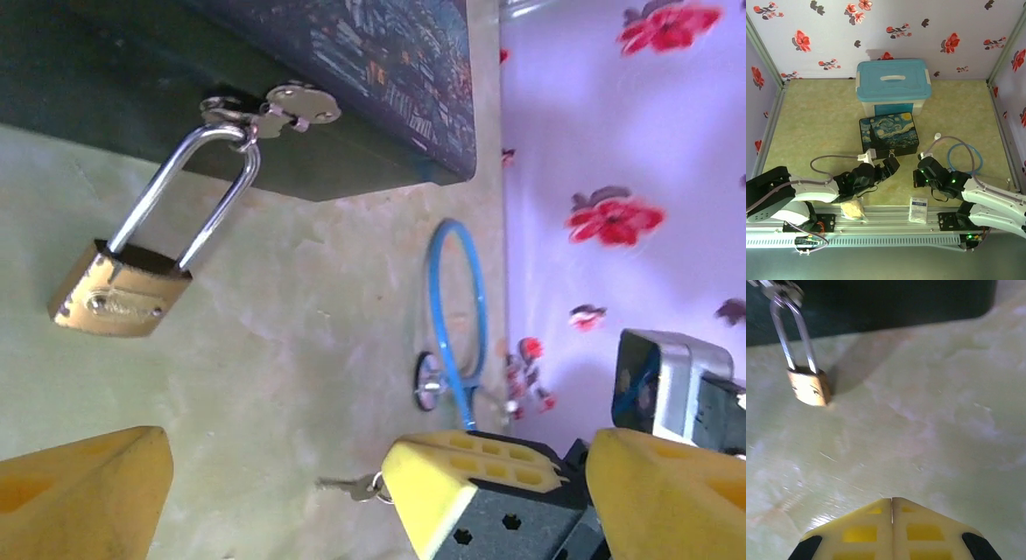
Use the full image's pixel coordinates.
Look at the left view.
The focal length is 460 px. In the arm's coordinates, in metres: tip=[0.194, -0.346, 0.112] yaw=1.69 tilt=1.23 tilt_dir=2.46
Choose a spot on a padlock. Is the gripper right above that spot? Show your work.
Padlock: at (117, 292)
Going straight down, the gripper lands at: (95, 403)
Offset right in the image ≈ -0.011 m (measured parallel to the ground, though from here the point appears right of the landing spot)
Offset up in the image ≈ 0.032 m
Image right, in the arm's axes = (cos(yaw), sin(yaw)) = (cos(1.69), sin(1.69)) = (-0.119, 0.993)
Image up, in the arm's axes = (-sin(yaw), cos(yaw)) = (-0.993, -0.119)
Move = offset right × image right + offset up × image up = -0.011 × (-0.119, 0.993) + 0.032 × (-0.993, -0.119) = (-0.030, -0.015) m
New position = tip + move = (0.194, -0.346) + (-0.030, -0.015) = (0.164, -0.361) m
Length of the move = √((-0.030)² + (-0.015)²) = 0.034 m
Lined up (within 0.02 m)? 0.034 ≥ 0.02, so no
